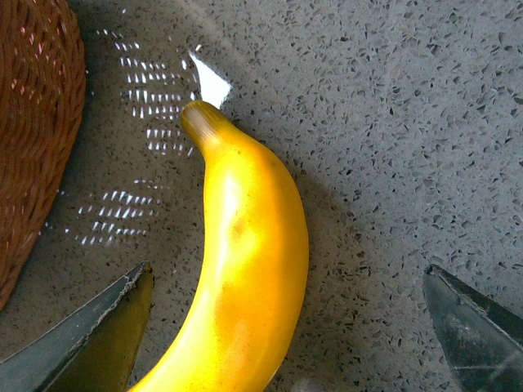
If the photo were rotated 360 degrees, which side would the wicker basket at pixel [42, 63] end up on, left or right? -> left
Scanning the photo from its left edge to its right, does the centre come after or before the wicker basket at pixel [42, 63]? -> after
